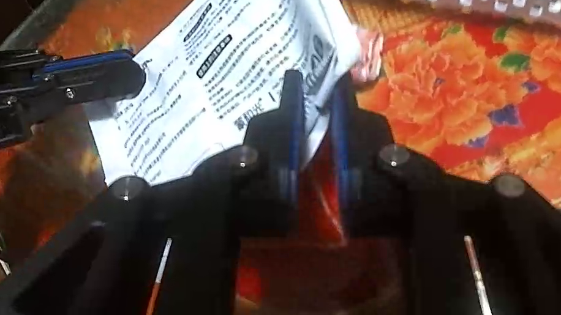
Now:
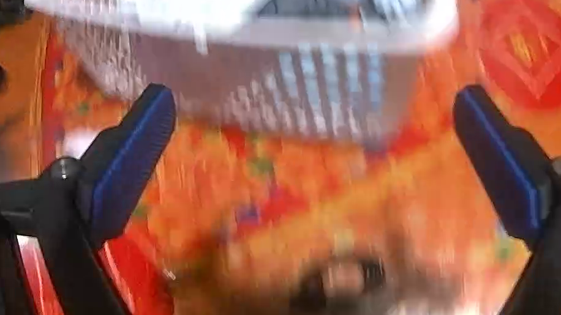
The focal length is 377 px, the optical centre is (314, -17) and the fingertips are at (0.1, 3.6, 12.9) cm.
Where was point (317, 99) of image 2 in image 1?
out of view
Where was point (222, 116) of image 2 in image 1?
[464, 3]
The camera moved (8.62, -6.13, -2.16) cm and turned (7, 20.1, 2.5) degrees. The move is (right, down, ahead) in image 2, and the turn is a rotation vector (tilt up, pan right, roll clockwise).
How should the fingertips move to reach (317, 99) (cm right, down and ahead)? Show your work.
Same point in image 1: out of view, so can't triangulate
Estimated depth ≈ 20.9 cm
Right of the camera ≈ 0.2 cm
Down from the camera ≈ 6.7 cm
Offset = (right, down, depth) - fingertips = (0.2, 6.7, 20.9) - (0.1, 3.6, 12.9) = (0.1, 3.1, 8.0) cm
Is that point where the fingertips would close? no
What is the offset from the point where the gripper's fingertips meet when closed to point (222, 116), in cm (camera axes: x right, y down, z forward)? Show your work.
Same point in image 1: (464, 3)
Lens distortion: too large to triangulate
Estimated depth ≈ 25.2 cm
Right of the camera ≈ -6.6 cm
Down from the camera ≈ 9.5 cm
Offset = (right, down, depth) - fingertips = (-6.6, 9.5, 25.2) - (0.1, 3.6, 12.9) = (-6.7, 5.9, 12.3) cm
Is that point where the fingertips would close? no
